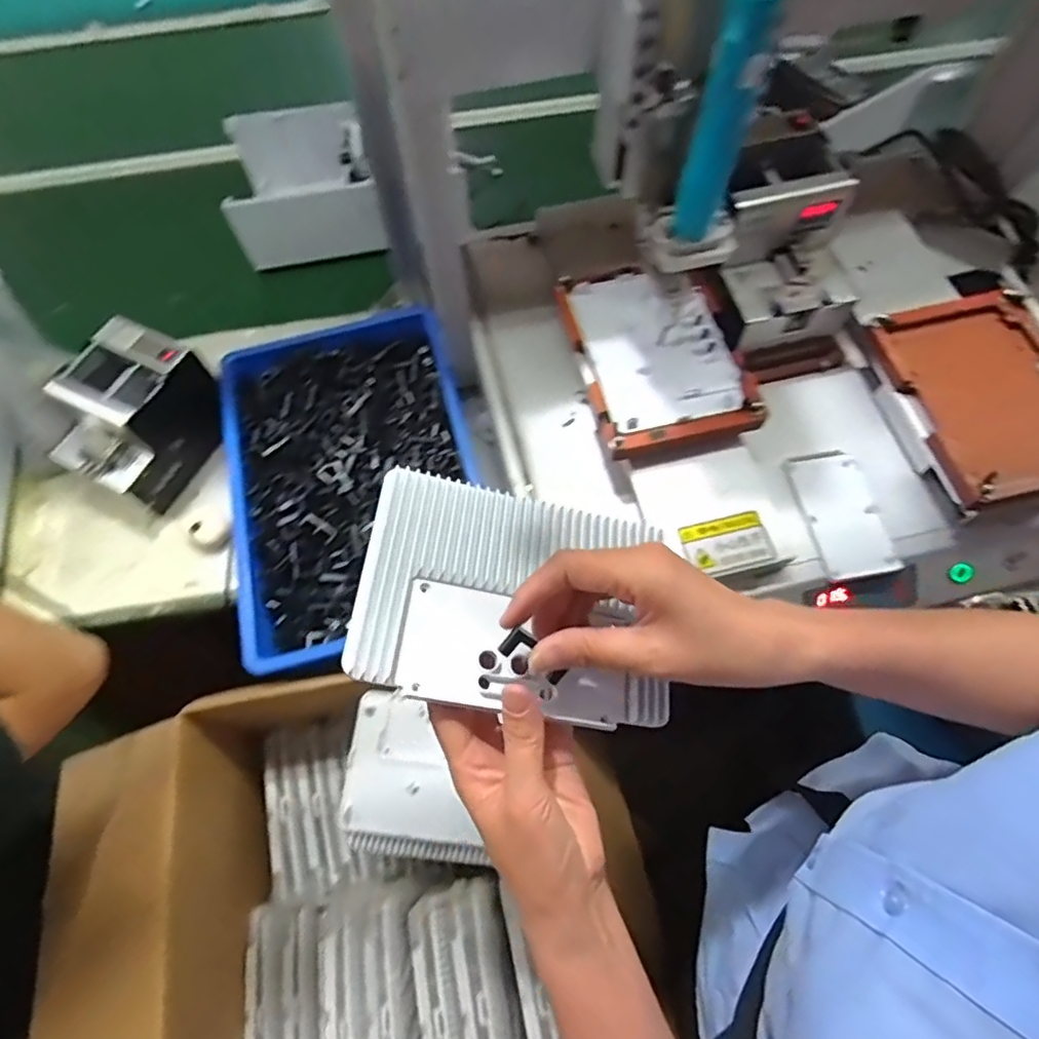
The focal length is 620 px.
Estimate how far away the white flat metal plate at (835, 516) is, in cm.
61.3
